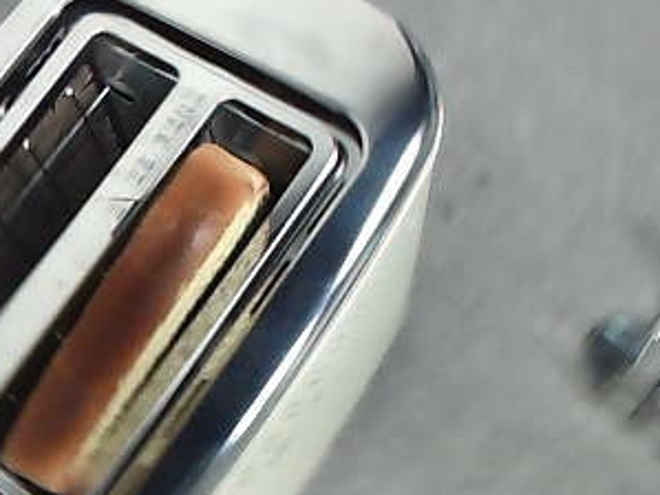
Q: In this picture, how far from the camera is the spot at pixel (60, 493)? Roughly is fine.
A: 27 centimeters
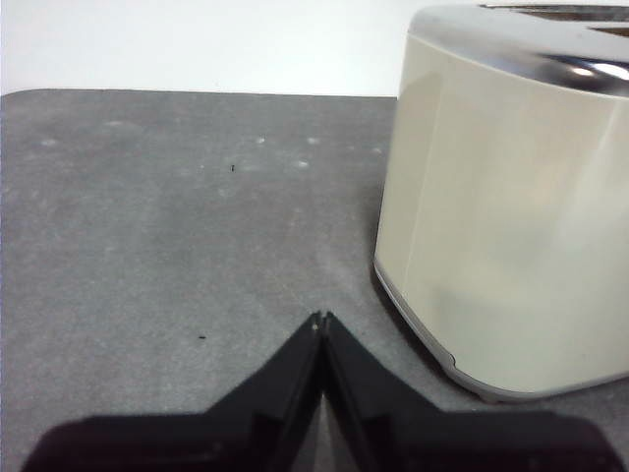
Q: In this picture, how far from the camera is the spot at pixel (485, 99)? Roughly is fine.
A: 17 centimeters
